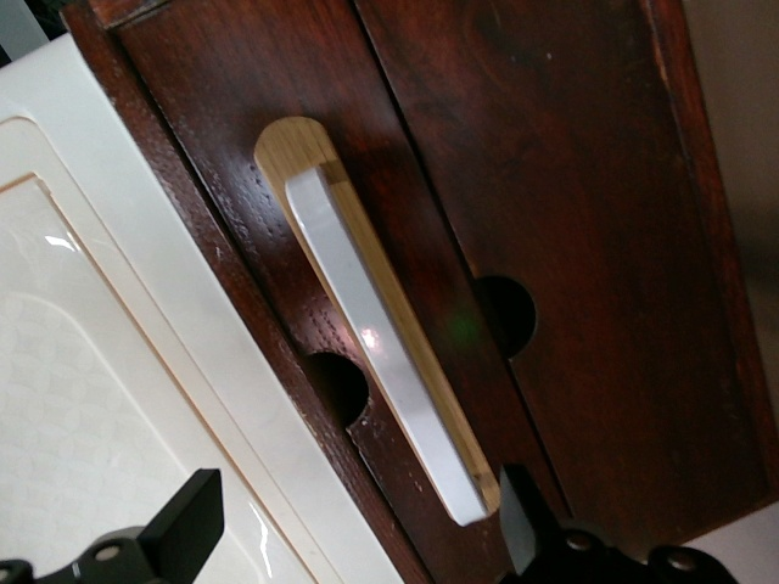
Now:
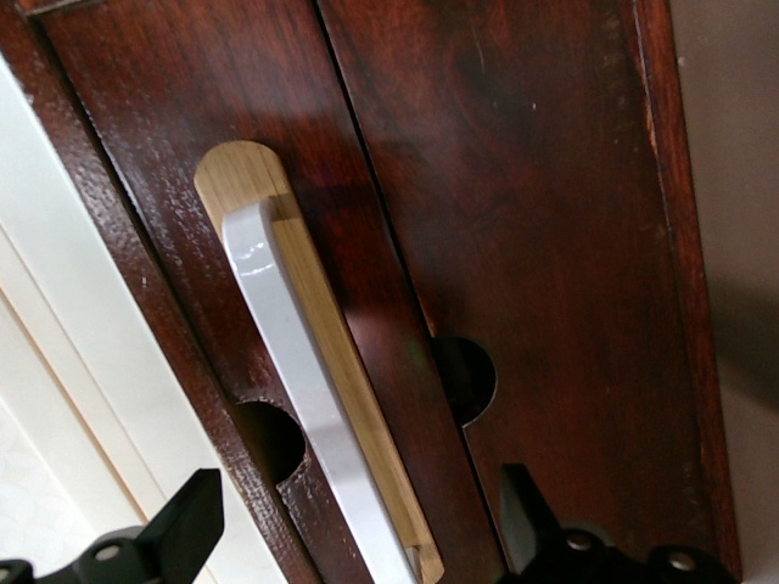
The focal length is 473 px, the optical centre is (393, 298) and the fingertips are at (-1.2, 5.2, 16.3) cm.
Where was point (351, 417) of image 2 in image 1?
[408, 359]
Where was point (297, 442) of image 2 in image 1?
[361, 387]
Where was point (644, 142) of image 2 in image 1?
[655, 78]
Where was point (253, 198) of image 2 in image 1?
[306, 167]
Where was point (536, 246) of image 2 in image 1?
[561, 185]
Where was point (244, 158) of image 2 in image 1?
[295, 132]
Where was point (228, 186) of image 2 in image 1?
[283, 158]
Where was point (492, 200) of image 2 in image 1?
[517, 146]
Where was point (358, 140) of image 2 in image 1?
[393, 105]
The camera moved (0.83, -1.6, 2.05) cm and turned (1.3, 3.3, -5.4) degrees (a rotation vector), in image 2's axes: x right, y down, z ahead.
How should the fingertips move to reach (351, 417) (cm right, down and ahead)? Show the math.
In image 1: (408, 359)
Lens distortion: small
Corrected for the turn = (408, 359) rotated by (-1.3, -3.3, 5.4) degrees = (374, 370)
Disparity in y = 370 − 417 = -47 px
Pixels from centre = 370 − 298 = 72 px
Depth = (focal length × move down − pixels from centre × move ahead) ÷ disparity = (473 × (-1.6) − 72 × 2.05) ÷ (-47) = (-756.8 − 147.6) ÷ (-47) = -904.4 ÷ (-47) = 19.2 cm
Right of the camera = (x − centre x) × depth ÷ focal length = (351 − 393) × 19.2 ÷ 473 = -1.7 cm
Down from the camera = (y − centre y) × depth ÷ focal length = (417 − 298) × 19.2 ÷ 473 = 4.8 cm
Offset = (right, down, depth) − fingertips = (-1.7, 4.8, 19.2) − (-1.2, 5.2, 16.3) = (-0.5, -0.4, 2.9) cm
Between the fingers? no
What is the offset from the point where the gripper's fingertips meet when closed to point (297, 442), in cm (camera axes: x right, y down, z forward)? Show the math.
In image 1: (361, 387)
Lens distortion: small
Corrected for the turn = (361, 387) rotated by (-1.3, -3.3, 5.4) degrees = (324, 394)
Disparity in y = 394 − 442 = -48 px
Pixels from centre = 394 − 298 = 96 px
Depth = (focal length × move down − pixels from centre × move ahead) ÷ disparity = (473 × (-1.6) − 96 × 2.05) ÷ (-48) = (-756.8 − 196.8) ÷ (-48) = -953.6 ÷ (-48) = 19.9 cm
Right of the camera = (x − centre x) × depth ÷ focal length = (297 − 393) × 19.9 ÷ 473 = -4.0 cm
Down from the camera = (y − centre y) × depth ÷ focal length = (442 − 298) × 19.9 ÷ 473 = 6.1 cm
Offset = (right, down, depth) − fingertips = (-4.0, 6.1, 19.9) − (-1.2, 5.2, 16.3) = (-2.8, 0.9, 3.6) cm
Between the fingers? no
